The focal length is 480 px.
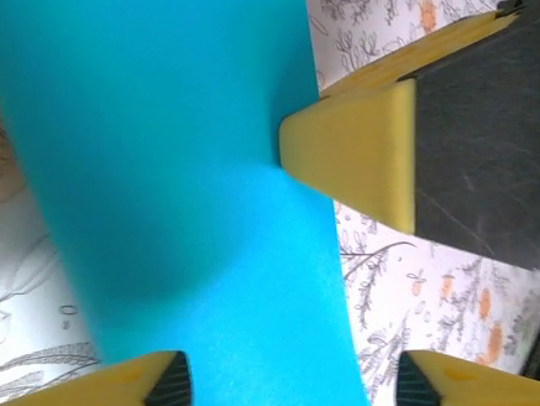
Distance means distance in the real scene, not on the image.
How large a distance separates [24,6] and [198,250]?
7.2 centimetres

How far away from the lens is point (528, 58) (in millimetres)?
96

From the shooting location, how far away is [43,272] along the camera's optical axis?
125mm

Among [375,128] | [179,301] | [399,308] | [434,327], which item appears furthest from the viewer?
[434,327]

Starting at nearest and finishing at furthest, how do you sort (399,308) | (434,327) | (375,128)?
1. (375,128)
2. (399,308)
3. (434,327)

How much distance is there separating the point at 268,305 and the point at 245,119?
0.051m

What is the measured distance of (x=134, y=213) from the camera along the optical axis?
0.385 ft

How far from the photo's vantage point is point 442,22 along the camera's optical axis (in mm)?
293

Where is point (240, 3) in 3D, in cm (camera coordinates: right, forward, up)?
(-0.8, 12.2, 5.1)

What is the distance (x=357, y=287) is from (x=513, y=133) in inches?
5.42

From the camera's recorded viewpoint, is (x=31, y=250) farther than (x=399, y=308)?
No

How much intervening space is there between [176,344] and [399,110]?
8.0 centimetres

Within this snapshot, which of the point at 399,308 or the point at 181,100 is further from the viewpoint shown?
the point at 399,308

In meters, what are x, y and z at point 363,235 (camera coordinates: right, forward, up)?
(0.045, 0.230, -0.016)

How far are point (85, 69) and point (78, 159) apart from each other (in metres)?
0.020

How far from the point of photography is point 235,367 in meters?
0.134

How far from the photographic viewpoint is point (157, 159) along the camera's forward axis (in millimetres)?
117

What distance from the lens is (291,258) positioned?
13.6 cm

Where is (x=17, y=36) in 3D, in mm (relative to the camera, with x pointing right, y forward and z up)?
(-59, 113, 39)

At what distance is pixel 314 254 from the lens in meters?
0.140

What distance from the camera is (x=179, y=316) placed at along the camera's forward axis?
0.410 feet

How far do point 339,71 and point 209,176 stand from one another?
0.116 meters

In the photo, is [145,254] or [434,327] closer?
[145,254]
